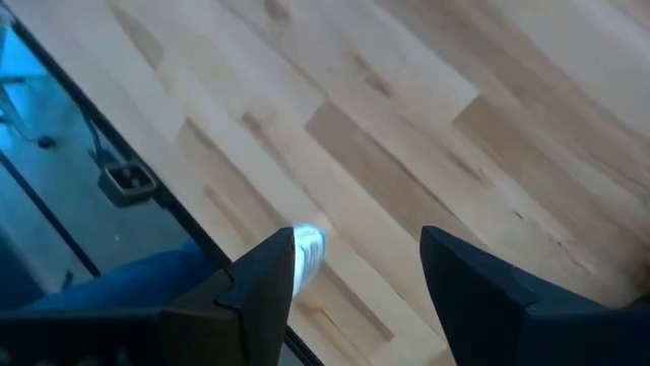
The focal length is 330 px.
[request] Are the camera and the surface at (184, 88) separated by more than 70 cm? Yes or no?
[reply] no
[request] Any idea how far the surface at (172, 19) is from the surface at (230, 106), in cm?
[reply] 12.1
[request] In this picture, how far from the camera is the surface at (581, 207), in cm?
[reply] 26.8
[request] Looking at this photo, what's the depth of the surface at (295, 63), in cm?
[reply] 32.8
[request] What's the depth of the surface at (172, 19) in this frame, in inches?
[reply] 14.5
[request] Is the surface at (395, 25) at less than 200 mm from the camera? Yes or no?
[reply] no
